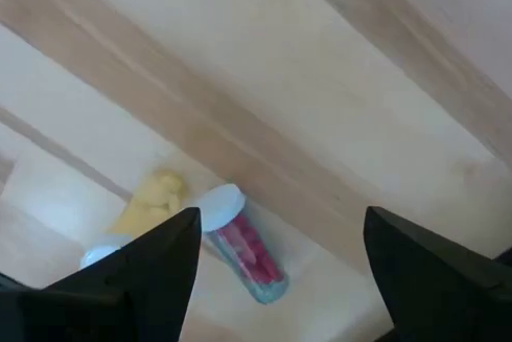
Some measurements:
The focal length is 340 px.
Estimate how far the white cap at (x=222, y=203) sits to the left or right of the gripper tips. (in centimetres)
2.5cm to the left
Along the approach direction, how far must the gripper still advance to reach the white cap at (x=222, y=203) in centimetres?
approx. 4.4cm
